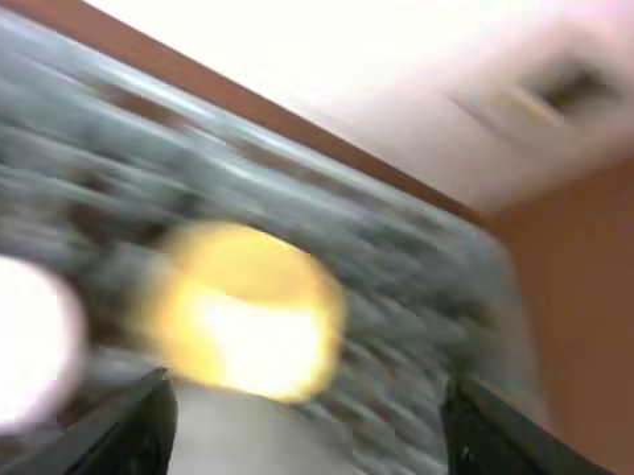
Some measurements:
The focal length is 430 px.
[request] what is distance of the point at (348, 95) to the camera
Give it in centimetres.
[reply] Somewhere near 48.4 cm.
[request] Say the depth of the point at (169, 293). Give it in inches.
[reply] The point at (169, 293) sits about 9.3 in away.
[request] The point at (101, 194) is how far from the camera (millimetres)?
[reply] That's 292 mm.
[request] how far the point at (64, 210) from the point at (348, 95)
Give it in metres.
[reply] It comes to 0.321 m.
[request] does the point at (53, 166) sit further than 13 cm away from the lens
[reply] yes
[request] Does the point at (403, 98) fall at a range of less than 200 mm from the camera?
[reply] no
